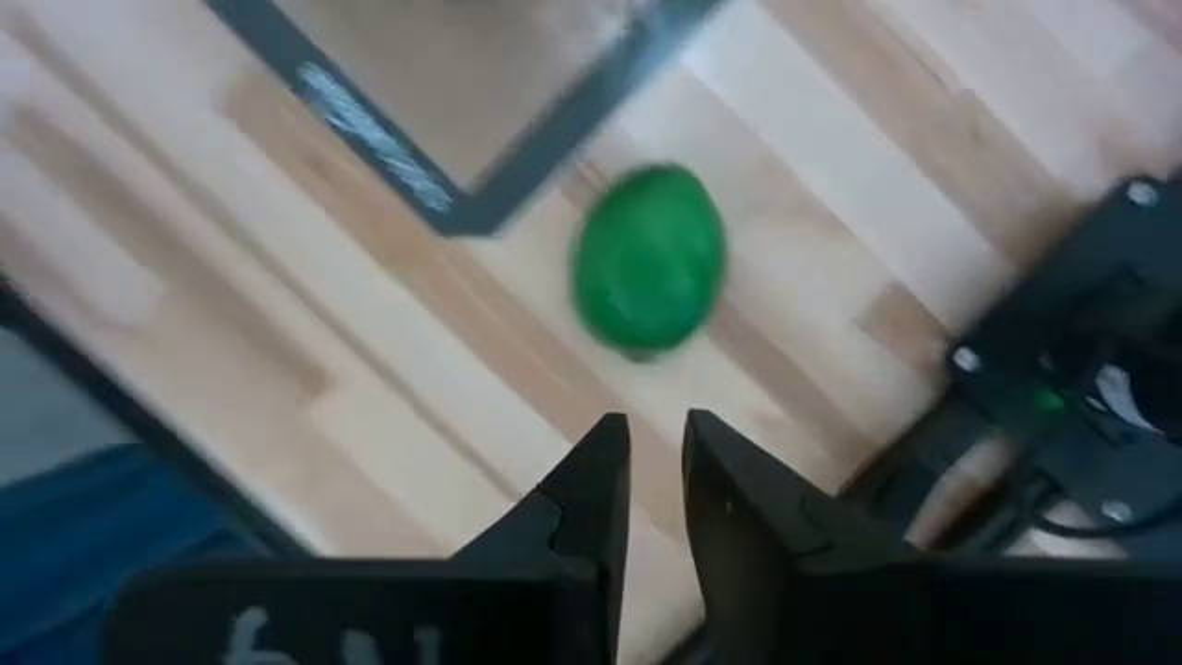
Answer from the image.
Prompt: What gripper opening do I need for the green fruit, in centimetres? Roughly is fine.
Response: 7

